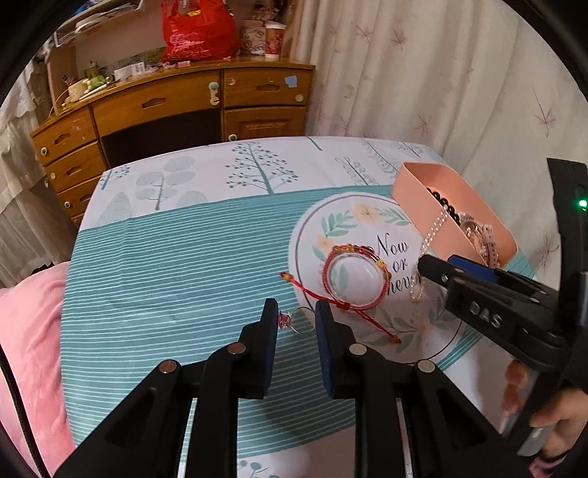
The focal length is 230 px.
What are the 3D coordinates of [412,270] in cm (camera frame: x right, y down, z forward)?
(12.0, 2.1, 20.3)

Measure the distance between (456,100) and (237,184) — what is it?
51.5cm

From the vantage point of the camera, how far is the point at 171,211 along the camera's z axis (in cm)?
21.1

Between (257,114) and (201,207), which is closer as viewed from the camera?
(201,207)

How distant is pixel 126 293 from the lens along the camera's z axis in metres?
0.152

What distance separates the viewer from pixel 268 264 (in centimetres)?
18.9

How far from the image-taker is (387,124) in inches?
21.59

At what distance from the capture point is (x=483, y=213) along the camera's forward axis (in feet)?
0.780

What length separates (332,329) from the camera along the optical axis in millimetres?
88

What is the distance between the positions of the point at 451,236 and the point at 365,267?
104 mm

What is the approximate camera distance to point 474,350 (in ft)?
0.502

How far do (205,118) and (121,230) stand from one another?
691 millimetres

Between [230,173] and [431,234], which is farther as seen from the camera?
[230,173]

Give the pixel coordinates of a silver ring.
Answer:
(300, 321)

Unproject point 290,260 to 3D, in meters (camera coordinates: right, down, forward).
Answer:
(-0.001, 0.009, 0.194)

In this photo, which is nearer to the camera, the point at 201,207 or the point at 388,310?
the point at 388,310

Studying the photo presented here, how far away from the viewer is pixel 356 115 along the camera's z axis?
56.4 centimetres

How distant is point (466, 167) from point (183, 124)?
881mm
